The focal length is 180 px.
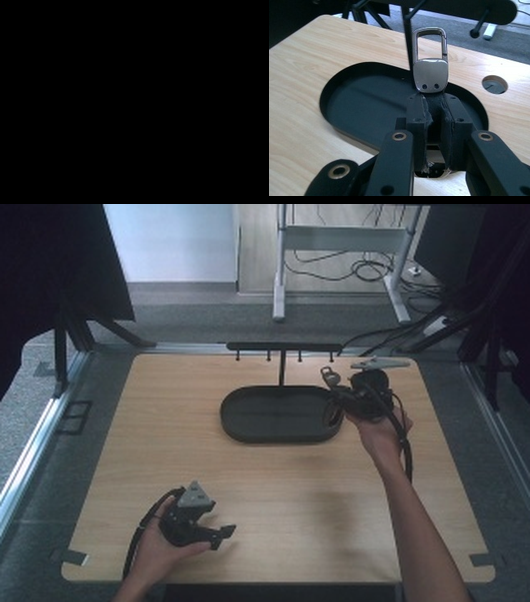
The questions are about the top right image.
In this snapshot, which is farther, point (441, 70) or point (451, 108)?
point (441, 70)

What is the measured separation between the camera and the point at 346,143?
303mm

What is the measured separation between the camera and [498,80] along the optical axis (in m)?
0.349

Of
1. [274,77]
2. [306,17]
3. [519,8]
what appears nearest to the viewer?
[274,77]

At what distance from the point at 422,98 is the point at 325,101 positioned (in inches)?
10.94

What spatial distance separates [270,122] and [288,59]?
18.0 cm

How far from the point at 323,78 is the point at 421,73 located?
34.0 cm

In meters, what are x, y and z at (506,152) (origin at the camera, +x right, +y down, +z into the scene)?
(0.037, 0.019, 0.058)

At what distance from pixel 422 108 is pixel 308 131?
295mm

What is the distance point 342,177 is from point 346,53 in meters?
0.429

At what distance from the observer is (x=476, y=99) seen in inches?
11.21

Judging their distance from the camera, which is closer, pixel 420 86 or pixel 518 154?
pixel 420 86

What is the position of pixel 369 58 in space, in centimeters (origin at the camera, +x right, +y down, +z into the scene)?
(-6.9, -9.4, 42.7)

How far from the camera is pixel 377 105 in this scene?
33.8 cm

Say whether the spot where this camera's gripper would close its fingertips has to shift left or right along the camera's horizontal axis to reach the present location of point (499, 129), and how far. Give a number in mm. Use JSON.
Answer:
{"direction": "right", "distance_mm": 146}

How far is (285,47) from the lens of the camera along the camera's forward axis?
1.616 feet

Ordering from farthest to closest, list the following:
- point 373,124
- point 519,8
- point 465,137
point 519,8 > point 373,124 > point 465,137

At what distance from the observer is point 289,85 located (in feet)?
1.324

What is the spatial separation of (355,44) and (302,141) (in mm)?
265

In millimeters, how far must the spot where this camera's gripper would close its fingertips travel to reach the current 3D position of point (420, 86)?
17

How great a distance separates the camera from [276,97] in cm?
38.6

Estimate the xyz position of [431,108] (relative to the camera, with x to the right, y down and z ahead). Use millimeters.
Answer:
(19, 6, 102)

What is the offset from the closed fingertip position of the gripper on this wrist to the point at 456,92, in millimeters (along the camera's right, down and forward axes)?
(85, -18, 202)

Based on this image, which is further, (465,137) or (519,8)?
(519,8)

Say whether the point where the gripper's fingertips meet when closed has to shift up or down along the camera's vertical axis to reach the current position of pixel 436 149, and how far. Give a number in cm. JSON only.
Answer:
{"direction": "down", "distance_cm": 2.2}

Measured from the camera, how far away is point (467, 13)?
178mm

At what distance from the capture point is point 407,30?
0.795 feet
